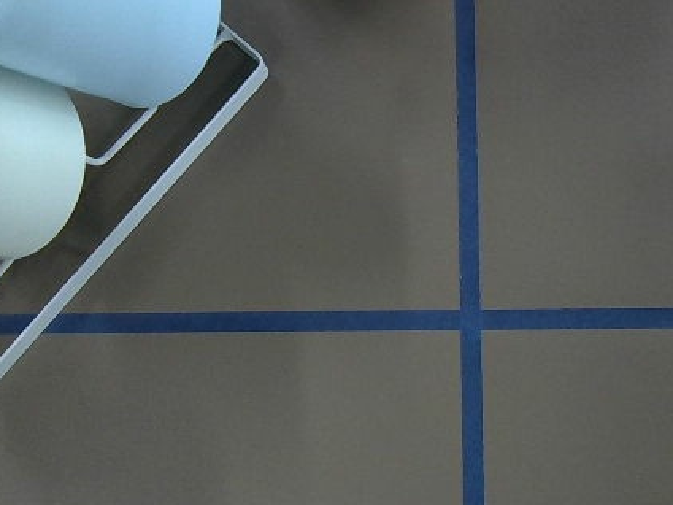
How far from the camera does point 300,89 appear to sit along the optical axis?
0.37 metres

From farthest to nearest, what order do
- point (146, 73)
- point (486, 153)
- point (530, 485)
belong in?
point (486, 153)
point (530, 485)
point (146, 73)

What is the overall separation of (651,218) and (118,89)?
242mm

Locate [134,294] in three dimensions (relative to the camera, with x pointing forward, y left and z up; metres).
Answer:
(0.366, 0.097, -0.021)

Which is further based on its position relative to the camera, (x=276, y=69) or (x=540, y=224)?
(x=276, y=69)

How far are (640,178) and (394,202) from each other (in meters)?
0.12

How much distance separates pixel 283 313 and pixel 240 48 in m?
0.13

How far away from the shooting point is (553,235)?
348 mm

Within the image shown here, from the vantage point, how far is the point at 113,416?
35.8cm

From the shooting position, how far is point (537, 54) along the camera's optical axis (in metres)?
0.36

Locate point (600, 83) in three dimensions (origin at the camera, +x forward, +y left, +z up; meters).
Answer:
(0.357, -0.129, 0.083)

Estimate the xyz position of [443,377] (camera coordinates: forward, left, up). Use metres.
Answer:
(0.344, -0.051, -0.059)

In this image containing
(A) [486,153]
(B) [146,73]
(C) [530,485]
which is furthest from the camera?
(A) [486,153]

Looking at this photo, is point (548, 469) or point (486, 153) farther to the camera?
point (486, 153)

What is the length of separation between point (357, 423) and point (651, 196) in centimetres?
17.8

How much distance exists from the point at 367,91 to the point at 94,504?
0.779 feet

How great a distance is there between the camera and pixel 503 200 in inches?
13.91

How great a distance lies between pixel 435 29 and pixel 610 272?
147mm

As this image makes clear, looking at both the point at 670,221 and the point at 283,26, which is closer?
the point at 670,221

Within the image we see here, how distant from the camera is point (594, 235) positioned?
1.136ft

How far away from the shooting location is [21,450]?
361mm

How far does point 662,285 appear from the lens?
0.34m

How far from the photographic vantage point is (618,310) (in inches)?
13.39
